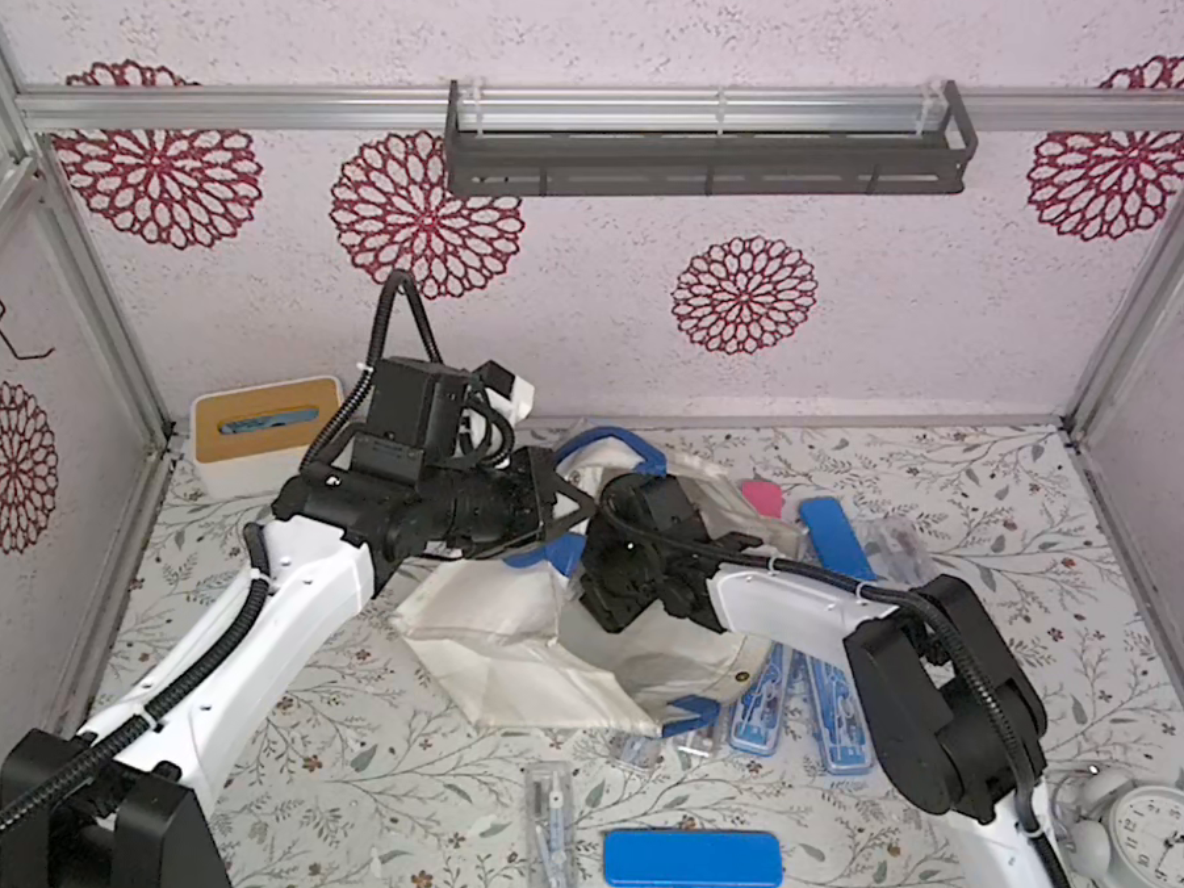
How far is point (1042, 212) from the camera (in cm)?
106.8
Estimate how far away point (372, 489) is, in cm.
60.4
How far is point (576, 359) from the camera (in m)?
1.216
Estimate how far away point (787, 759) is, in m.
0.954
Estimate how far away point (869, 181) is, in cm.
89.5
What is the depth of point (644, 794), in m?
0.933
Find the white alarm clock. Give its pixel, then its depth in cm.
(1175, 868), 84.3 cm
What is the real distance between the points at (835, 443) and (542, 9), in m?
0.611
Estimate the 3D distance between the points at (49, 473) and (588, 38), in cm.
71.4
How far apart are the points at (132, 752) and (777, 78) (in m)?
0.825
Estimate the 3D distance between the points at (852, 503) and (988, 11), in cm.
52.4
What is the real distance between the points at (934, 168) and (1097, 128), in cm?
21.7
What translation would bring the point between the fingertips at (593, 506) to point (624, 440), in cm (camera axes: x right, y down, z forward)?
2.9, -5.8, 4.9
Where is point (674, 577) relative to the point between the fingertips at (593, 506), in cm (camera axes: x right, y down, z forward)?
6.9, 6.0, 1.1
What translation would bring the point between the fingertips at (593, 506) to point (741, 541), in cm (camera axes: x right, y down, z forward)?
12.4, 3.0, 0.2
